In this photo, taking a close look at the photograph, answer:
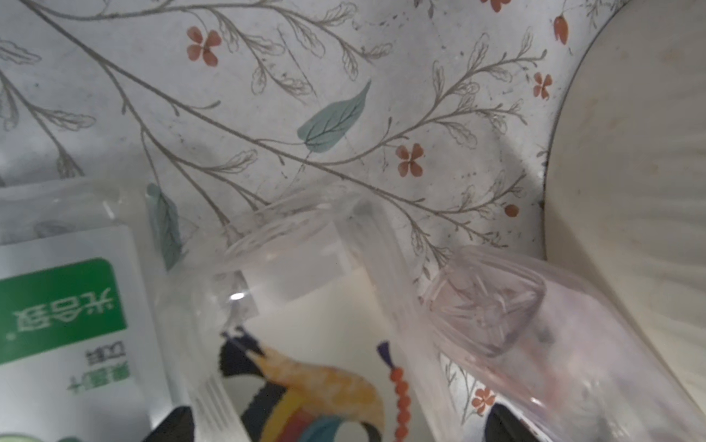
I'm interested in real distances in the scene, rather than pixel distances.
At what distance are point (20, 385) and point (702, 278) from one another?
0.19 m

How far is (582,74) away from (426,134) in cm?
8.3

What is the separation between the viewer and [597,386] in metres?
0.11

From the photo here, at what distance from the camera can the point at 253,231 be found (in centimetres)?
13.4

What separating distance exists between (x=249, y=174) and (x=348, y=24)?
0.216ft

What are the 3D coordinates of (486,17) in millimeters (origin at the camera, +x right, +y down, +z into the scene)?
(57, -82, 161)

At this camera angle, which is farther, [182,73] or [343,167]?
[343,167]

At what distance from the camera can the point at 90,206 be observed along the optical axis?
0.377 feet

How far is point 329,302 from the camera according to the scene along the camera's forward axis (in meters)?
0.08

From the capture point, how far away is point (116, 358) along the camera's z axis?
3.40 inches

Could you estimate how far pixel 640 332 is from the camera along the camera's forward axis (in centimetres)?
14.8

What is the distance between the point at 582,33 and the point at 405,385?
0.18 meters

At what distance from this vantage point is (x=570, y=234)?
16.8cm

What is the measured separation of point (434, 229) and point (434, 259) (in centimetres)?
1.2

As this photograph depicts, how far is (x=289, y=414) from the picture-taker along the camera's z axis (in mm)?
79

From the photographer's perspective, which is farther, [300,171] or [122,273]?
[300,171]

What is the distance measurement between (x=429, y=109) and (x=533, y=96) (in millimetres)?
56

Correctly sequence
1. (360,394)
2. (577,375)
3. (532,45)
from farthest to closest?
(532,45)
(577,375)
(360,394)

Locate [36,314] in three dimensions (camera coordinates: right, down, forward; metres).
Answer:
(-0.072, 0.020, 0.079)

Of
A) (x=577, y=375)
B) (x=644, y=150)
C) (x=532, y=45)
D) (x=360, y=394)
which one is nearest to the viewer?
(x=360, y=394)

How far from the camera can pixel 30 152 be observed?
10.8 cm

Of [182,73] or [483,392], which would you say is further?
[483,392]

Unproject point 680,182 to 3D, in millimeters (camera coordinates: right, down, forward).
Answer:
(108, -12, 126)
